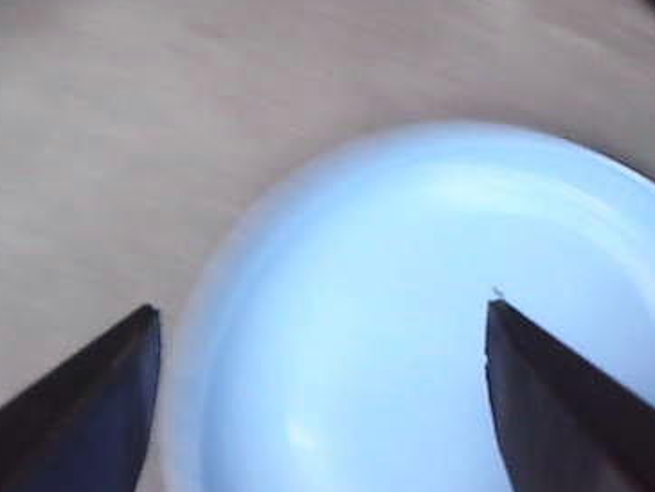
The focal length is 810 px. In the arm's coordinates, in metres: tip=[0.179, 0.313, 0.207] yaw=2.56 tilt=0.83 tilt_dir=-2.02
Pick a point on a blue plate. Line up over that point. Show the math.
Blue plate: at (330, 444)
Spot straight below the gripper: (382, 444)
Offset right in the picture ≈ -0.019 m
Offset up in the picture ≈ 0.000 m
Picture right, in the arm's axes = (cos(yaw), sin(yaw)) = (cos(2.56), sin(2.56)) = (-0.836, 0.549)
Picture up, in the arm's axes = (-sin(yaw), cos(yaw)) = (-0.549, -0.836)
Move = offset right · picture right + offset up · picture up = -0.019 · (-0.836, 0.549) + 0.000 · (-0.549, -0.836) = (0.016, -0.010) m
New position = tip + move = (0.179, 0.313) + (0.016, -0.010) = (0.195, 0.303) m
Length of the move = √(0.016² + (-0.010)²) = 0.019 m
Lined up before the move (within 0.02 m)? 0.019 < 0.02, so yes
